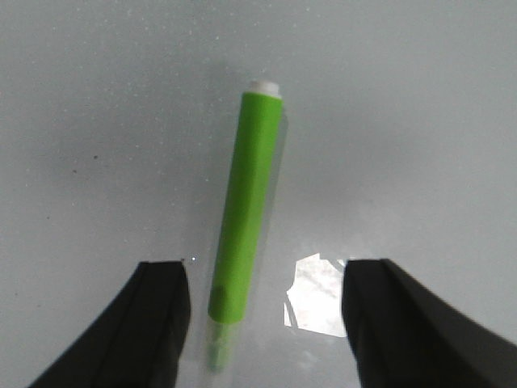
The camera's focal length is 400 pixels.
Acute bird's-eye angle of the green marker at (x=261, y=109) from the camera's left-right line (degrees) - 80°
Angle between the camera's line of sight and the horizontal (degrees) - 81°
